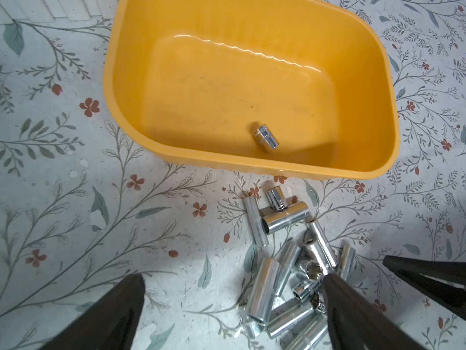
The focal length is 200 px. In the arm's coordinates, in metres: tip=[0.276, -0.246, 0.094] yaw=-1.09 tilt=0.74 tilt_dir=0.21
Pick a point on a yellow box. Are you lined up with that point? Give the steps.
Yellow box: at (123, 91)
Where the gripper would land, going straight down: (215, 256)
Gap right in the image ≈ -0.078 m
Gap up in the image ≈ 0.119 m
Image right, in the arm's axes = (cos(yaw), sin(yaw)) = (cos(-1.09), sin(-1.09)) = (0.462, -0.887)
Image up, in the arm's axes = (-sin(yaw), cos(yaw)) = (0.887, 0.462)
Move = gap right × image right + gap up × image up = -0.078 × (0.462, -0.887) + 0.119 × (0.887, 0.462) = (0.070, 0.124) m
Target = tip + move = (0.276, -0.246) + (0.070, 0.124) = (0.346, -0.122) m
Length of the move = √(0.070² + 0.124²) = 0.142 m
Lined up (within 0.02 m)? 0.142 ≥ 0.02, so no
